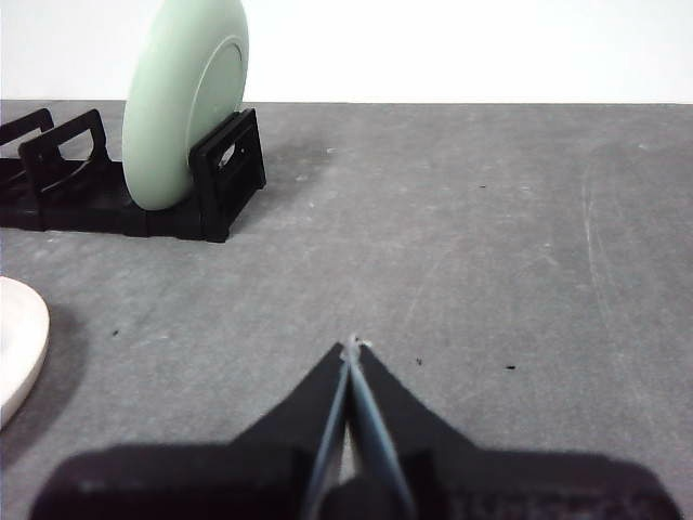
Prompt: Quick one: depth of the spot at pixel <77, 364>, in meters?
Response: About 0.294 m.

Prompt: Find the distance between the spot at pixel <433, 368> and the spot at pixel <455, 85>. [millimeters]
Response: About 532 mm.

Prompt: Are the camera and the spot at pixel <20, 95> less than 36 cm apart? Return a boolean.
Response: False

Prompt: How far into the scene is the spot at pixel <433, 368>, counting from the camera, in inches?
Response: About 11.1 in.

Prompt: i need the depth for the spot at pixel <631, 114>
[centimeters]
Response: About 63.8 cm.

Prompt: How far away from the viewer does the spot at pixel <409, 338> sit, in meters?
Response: About 0.303 m.

